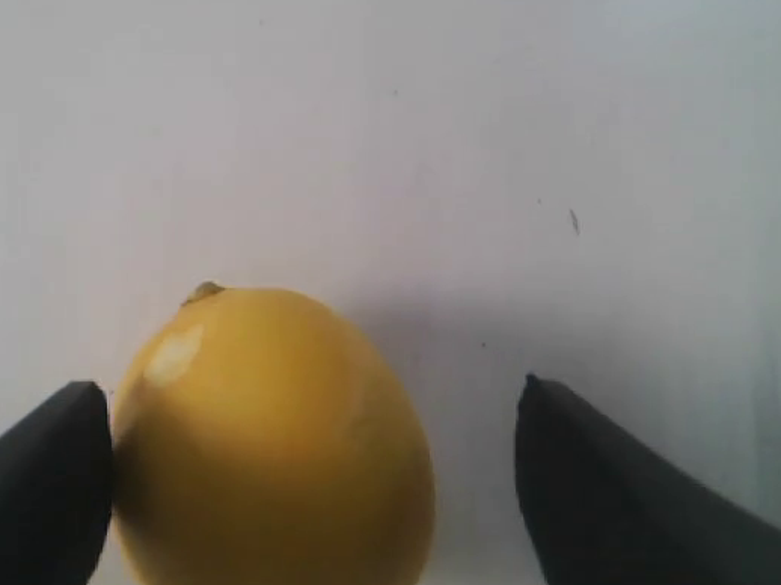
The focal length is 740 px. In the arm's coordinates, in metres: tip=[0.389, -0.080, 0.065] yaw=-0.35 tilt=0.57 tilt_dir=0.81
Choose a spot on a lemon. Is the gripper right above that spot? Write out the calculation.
Lemon: pixel (279, 472)
Where the gripper would land: (316, 434)
Error right in the image: about -0.008 m
Error up in the image: about -0.004 m
Image right, in the arm's axes = (cos(yaw), sin(yaw)) = (cos(-0.35), sin(-0.35)) = (0.939, -0.343)
Image up, in the arm's axes = (-sin(yaw), cos(yaw)) = (0.343, 0.939)
Move = error right * image right + error up * image up = -0.008 * (0.939, -0.343) + (-0.004) * (0.343, 0.939) = (-0.009, -0.001) m
Target = tip + move = (0.389, -0.080) + (-0.009, -0.001) = (0.380, -0.081) m
Length of the move = sqrt((-0.009)^2 + (-0.001)^2) = 0.009 m
Lined up (within 0.02 m)? 0.009 < 0.02, so yes
